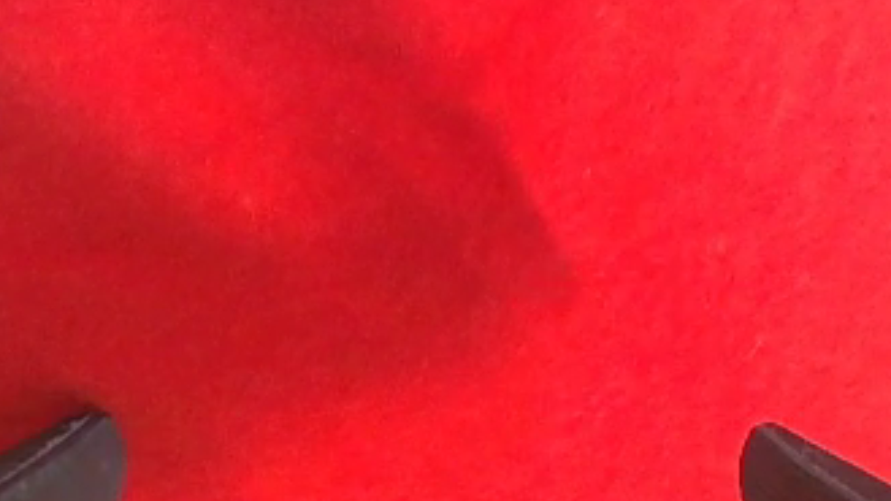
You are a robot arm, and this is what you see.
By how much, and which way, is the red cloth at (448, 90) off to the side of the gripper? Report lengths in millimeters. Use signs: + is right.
4
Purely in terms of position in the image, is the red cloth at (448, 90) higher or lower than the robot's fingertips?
higher
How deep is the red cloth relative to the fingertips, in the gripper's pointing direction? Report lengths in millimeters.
40
